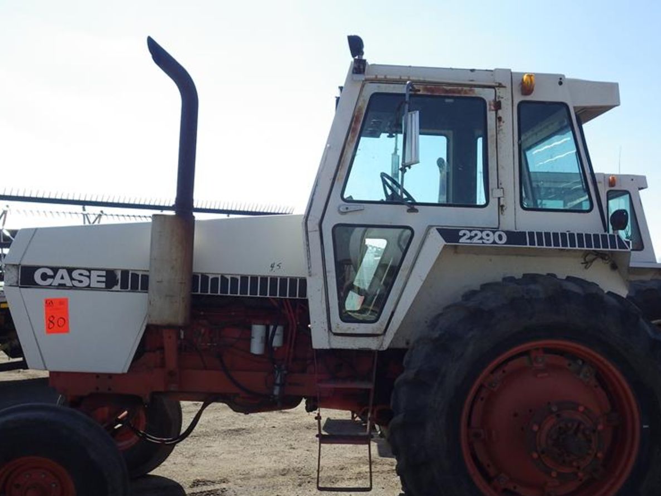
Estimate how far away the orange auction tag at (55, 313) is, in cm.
398.8
